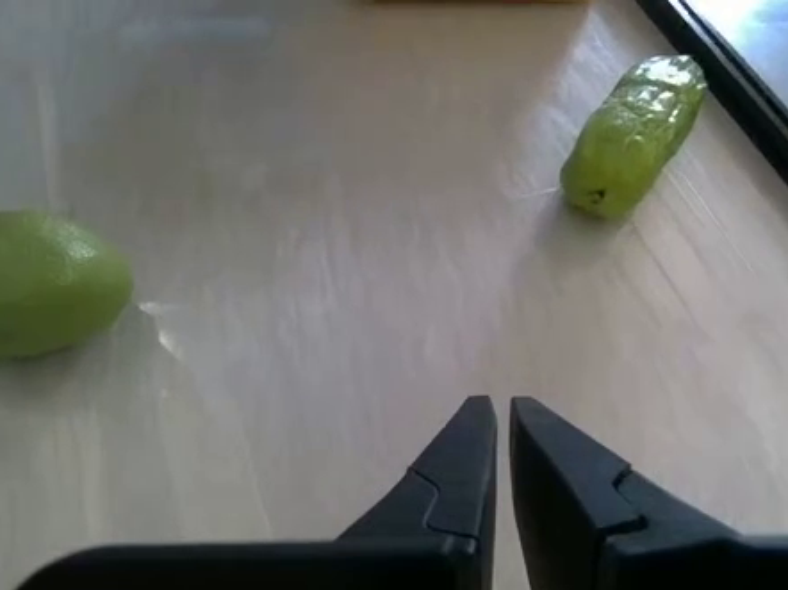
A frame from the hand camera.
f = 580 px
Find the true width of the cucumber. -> around 0.039 meters
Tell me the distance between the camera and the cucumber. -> around 0.255 meters
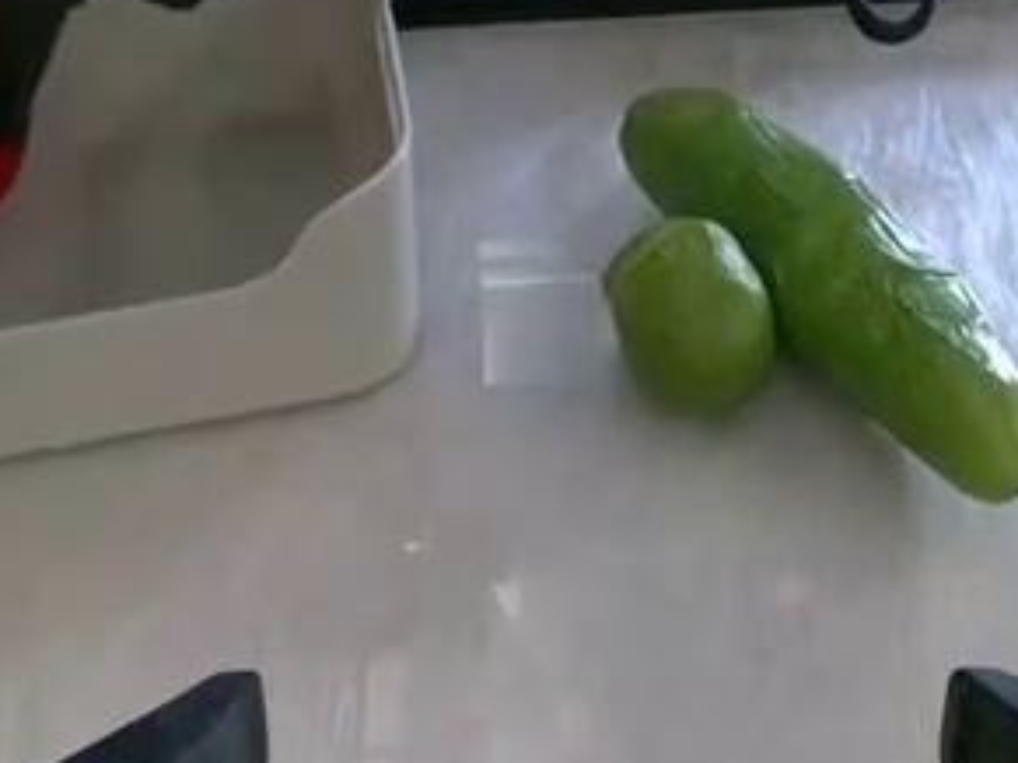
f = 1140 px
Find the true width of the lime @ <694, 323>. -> around 0.041 meters
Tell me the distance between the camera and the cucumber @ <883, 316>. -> around 0.295 meters
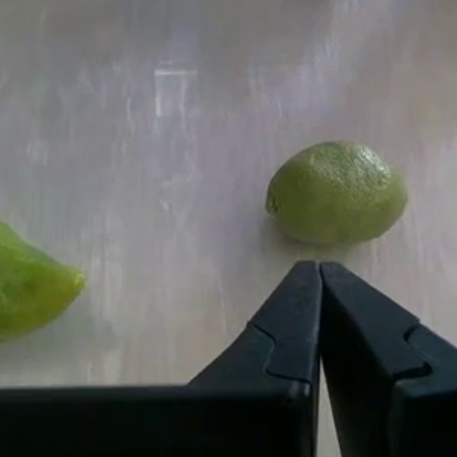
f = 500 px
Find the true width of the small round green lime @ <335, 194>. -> around 0.042 meters
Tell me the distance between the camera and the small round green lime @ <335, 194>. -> around 0.196 meters
